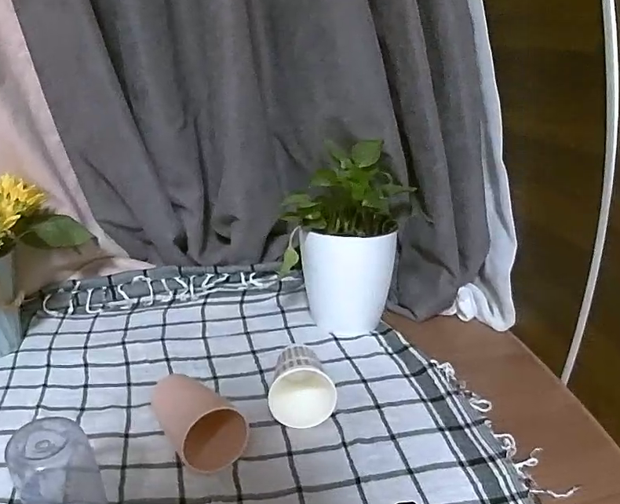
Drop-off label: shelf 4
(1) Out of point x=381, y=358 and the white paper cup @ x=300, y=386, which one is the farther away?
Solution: Point x=381, y=358
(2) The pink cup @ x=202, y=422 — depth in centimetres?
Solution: 45.2 centimeters
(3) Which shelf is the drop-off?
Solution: Shelf 4
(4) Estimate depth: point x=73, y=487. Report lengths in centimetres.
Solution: 29.0 centimeters
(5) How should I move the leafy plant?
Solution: Hold its pot, keep upright
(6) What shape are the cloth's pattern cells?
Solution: They are roughly square, formed by crossing dark lines.
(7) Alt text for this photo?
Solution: Cups and plants sit on a checked cloth in front of a grey curtain.
